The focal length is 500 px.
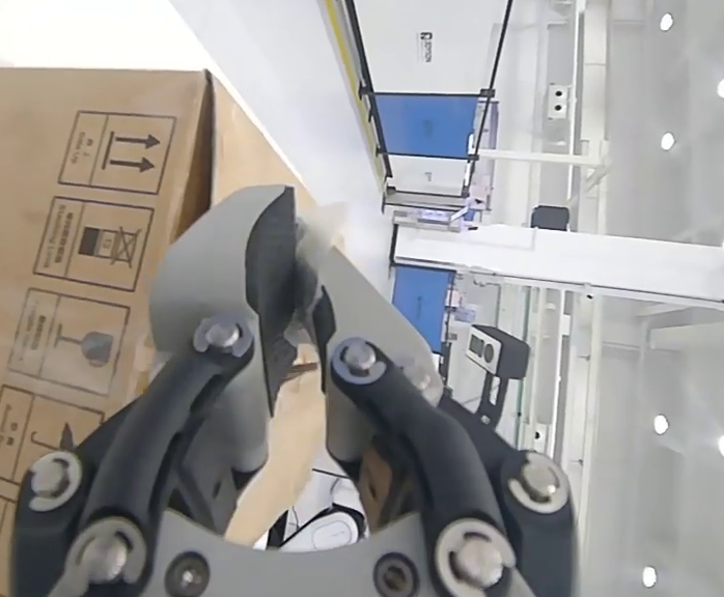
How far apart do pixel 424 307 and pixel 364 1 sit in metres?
4.596

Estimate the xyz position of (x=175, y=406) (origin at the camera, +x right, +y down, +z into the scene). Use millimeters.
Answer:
(-30, 17, 79)

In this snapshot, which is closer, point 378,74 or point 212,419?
point 212,419

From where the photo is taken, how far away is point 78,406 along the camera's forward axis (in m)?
0.172

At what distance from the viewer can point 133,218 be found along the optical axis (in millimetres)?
177

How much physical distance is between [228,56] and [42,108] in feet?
5.918

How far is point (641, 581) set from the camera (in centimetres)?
619.7

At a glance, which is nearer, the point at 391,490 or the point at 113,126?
the point at 391,490

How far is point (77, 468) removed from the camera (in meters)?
0.071

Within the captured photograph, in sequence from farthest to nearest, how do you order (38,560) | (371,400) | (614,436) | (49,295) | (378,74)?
(614,436), (378,74), (49,295), (371,400), (38,560)

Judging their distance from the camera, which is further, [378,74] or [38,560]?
[378,74]

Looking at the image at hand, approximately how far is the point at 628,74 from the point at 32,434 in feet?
23.741

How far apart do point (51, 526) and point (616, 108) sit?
7.129 m

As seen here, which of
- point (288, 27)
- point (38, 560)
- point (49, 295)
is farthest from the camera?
point (288, 27)

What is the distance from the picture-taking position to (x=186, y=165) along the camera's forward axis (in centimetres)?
18.0

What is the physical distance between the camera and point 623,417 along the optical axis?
6568mm

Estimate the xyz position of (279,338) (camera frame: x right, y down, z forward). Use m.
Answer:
(-0.019, 0.009, 0.117)

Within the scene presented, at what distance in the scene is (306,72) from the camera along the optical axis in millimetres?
2652

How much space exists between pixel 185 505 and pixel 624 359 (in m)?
7.286

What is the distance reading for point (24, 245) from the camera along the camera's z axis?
0.182 metres

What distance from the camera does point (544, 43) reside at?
6.069 m

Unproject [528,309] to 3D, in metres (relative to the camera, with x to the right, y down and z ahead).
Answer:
(2.252, 0.125, 7.218)

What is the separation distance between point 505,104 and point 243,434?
692.8cm
